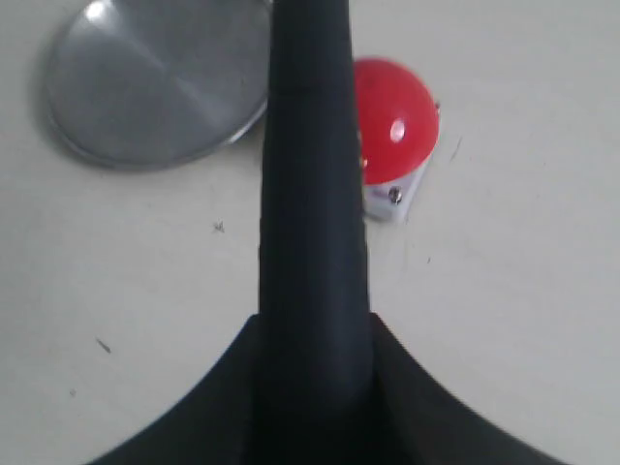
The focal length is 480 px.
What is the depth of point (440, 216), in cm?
32.8
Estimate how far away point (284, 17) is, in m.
0.104
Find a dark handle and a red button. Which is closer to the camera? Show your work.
Dark handle: pixel (312, 194), depth: about 8.7 cm
Red button: pixel (397, 116), depth: about 29.0 cm
Depths: 8.7 < 29.0
Closer: dark handle
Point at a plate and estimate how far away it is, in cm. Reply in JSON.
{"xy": [156, 82], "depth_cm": 39.8}
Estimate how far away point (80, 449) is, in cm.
29.1
